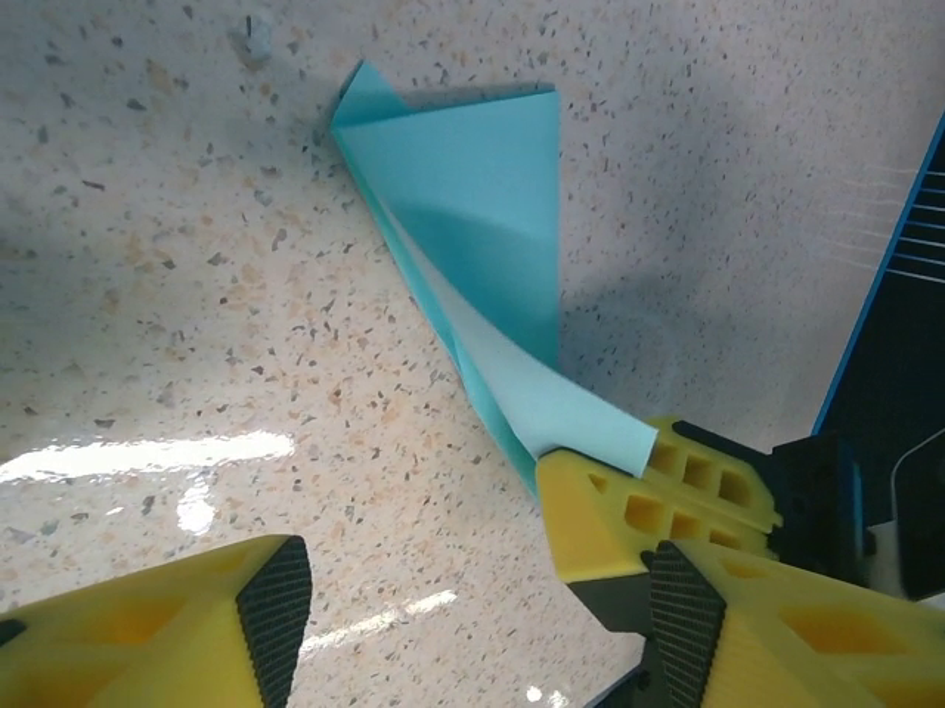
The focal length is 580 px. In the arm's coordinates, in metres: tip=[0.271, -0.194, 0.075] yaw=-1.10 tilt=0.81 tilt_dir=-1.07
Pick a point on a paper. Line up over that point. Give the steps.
Paper: pixel (458, 183)
Where the gripper would land: (277, 412)
Offset right in the picture ≈ 0.058 m
Offset up in the picture ≈ 0.046 m
Picture right, in the arm's axes = (cos(yaw), sin(yaw)) = (cos(-1.10), sin(-1.10)) = (0.454, -0.891)
Picture up, in the arm's axes = (-sin(yaw), cos(yaw)) = (0.891, 0.454)
Move = offset right * picture right + offset up * picture up = 0.058 * (0.454, -0.891) + 0.046 * (0.891, 0.454) = (0.067, -0.031) m
Target = tip + move = (0.271, -0.194) + (0.067, -0.031) = (0.338, -0.225) m
Length of the move = sqrt(0.067^2 + (-0.031)^2) = 0.074 m
Already lined up (within 0.02 m)? 0.074 >= 0.02, so no
